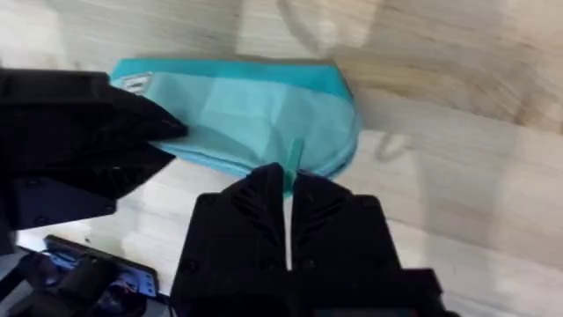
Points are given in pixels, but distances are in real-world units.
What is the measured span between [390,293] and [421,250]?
0.286 meters

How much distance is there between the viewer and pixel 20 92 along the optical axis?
0.155 meters

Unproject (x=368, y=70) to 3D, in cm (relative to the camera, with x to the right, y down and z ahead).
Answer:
(6.6, -6.6, 25.4)

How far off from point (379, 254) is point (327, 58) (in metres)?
0.180

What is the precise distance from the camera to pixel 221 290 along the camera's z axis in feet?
0.313

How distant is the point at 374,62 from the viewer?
250 mm

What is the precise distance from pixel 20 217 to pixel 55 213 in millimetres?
16

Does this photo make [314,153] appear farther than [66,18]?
No

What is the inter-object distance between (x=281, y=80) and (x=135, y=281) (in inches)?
18.18

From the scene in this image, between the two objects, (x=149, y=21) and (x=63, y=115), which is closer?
(x=63, y=115)

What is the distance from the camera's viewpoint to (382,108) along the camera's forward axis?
0.885 feet

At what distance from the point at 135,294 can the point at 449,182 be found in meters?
0.536

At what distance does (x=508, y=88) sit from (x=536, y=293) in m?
0.248

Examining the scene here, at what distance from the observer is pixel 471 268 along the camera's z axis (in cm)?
34.6

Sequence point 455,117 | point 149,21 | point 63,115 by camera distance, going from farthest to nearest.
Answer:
point 149,21 > point 455,117 > point 63,115

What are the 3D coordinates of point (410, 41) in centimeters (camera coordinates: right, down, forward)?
(9.2, -8.2, 23.6)

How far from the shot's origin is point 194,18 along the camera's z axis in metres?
0.267

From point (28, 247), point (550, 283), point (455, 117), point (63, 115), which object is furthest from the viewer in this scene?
point (28, 247)

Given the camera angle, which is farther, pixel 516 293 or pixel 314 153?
pixel 516 293

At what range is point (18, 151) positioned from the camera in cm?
15.8

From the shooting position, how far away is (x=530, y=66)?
8.84 inches

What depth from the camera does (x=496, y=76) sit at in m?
0.234

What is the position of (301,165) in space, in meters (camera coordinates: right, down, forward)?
(0.011, 0.008, 0.219)
